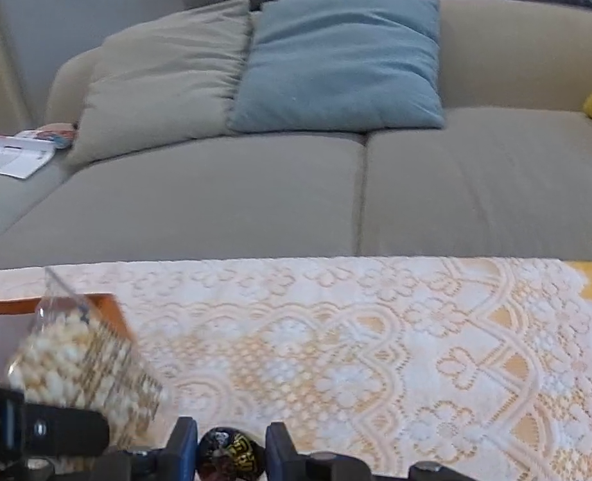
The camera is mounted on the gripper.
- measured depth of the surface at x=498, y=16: 1.035 meters
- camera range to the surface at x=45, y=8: 1.400 meters
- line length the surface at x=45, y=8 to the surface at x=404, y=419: 1.719 meters
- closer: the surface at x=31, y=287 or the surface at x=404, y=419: the surface at x=404, y=419
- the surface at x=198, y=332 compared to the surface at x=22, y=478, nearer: the surface at x=22, y=478
